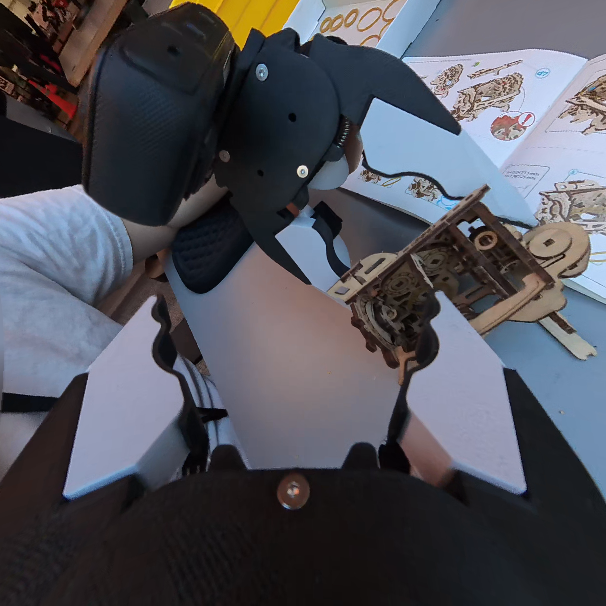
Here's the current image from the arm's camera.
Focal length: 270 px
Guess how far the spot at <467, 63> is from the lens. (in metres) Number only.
0.228
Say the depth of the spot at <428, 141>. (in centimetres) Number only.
12.0
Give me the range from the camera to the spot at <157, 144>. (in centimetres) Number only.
6.7
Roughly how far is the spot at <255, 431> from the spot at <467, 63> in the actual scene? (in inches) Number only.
14.4
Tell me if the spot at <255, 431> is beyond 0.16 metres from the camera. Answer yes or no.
yes
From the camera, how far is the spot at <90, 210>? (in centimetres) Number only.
30.6
